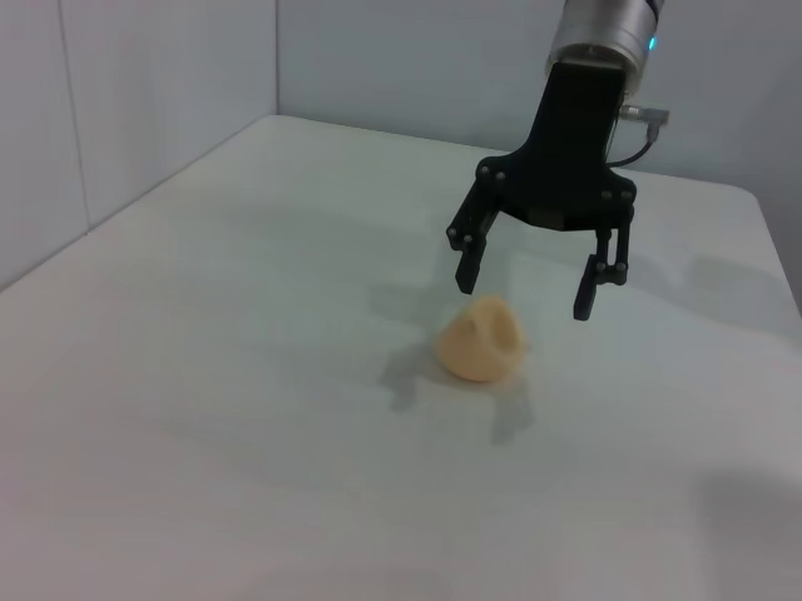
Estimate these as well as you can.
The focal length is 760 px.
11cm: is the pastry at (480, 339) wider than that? no
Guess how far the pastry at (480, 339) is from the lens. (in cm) The pastry at (480, 339) sits about 49.8cm away.
